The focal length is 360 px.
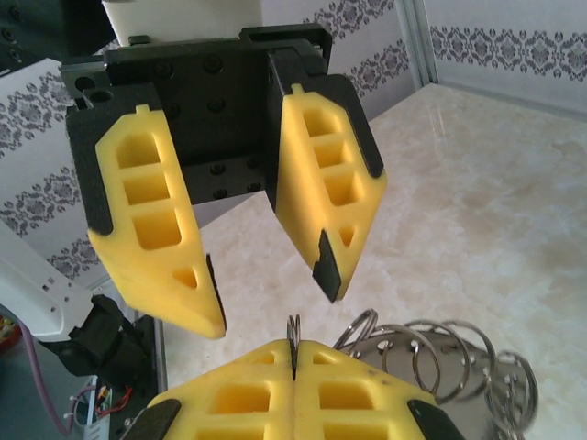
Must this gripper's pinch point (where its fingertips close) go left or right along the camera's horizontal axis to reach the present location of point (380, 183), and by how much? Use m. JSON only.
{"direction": "right", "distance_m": 0.026}

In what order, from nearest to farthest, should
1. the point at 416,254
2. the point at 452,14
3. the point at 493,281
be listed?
the point at 493,281, the point at 416,254, the point at 452,14

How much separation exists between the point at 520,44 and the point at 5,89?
0.843 m

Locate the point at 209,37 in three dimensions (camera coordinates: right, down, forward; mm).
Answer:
(-33, -74, 141)

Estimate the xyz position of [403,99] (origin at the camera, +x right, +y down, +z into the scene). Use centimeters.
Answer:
(25.9, -29.4, 85.0)

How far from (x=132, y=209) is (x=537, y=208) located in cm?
49.6

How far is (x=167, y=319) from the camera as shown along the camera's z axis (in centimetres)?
9.9

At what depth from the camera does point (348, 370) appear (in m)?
0.074

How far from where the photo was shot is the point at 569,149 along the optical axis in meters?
0.492

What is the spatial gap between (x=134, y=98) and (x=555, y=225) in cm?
47.5

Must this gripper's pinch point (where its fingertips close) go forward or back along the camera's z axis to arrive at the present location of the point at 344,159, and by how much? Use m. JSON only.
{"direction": "forward", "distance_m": 0.024}

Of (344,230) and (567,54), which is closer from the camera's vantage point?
(344,230)

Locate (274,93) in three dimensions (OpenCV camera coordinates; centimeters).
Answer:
(-0.7, -4.6, 12.6)

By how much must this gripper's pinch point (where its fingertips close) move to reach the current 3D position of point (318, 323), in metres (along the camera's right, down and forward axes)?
(0.032, 0.093, 0.373)

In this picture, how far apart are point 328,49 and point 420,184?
0.459 metres

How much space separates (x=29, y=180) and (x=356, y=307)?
0.627m

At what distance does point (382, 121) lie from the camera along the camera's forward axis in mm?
759

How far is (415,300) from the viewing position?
431 mm

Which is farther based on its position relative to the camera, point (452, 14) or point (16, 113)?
point (452, 14)

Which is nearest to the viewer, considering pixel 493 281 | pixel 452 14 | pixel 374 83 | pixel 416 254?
pixel 493 281

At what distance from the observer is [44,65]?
0.585m

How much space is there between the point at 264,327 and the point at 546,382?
32.0cm

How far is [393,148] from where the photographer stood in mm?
671

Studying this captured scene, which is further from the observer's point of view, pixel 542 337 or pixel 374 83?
pixel 374 83

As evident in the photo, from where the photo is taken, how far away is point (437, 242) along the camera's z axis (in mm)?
477

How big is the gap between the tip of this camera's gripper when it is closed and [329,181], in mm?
52

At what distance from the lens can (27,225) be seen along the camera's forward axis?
691 mm
